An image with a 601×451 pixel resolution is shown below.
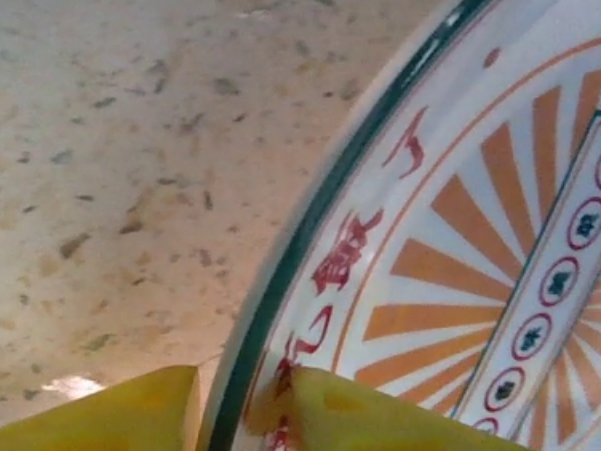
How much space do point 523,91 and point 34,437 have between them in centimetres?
8.9

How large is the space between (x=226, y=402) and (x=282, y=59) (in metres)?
0.049

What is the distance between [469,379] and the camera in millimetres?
134

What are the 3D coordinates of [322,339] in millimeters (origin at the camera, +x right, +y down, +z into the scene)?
(3, 18, 101)

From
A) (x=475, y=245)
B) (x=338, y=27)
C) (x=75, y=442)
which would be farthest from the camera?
(x=475, y=245)

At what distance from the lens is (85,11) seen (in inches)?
2.82

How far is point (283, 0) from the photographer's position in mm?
84

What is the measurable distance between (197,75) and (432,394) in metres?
0.081

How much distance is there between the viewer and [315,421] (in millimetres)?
75

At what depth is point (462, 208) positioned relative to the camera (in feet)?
0.361

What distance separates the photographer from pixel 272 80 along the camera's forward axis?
0.290 ft

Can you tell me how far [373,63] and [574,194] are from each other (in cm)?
5.4

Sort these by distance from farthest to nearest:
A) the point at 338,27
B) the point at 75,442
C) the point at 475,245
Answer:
the point at 475,245 > the point at 338,27 > the point at 75,442

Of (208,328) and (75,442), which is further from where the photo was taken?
(208,328)

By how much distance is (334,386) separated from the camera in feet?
0.279

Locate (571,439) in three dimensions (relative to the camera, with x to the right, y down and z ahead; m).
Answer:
(0.066, 0.052, 0.164)

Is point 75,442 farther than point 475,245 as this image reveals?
No

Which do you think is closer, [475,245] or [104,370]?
[104,370]

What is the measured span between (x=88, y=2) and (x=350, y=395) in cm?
5.9

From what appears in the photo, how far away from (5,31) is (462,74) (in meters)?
0.065

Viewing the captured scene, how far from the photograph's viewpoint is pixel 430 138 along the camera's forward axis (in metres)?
0.098

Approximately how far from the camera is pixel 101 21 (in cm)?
7.3

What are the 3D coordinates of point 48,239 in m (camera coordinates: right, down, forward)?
(-0.034, 0.002, 0.081)
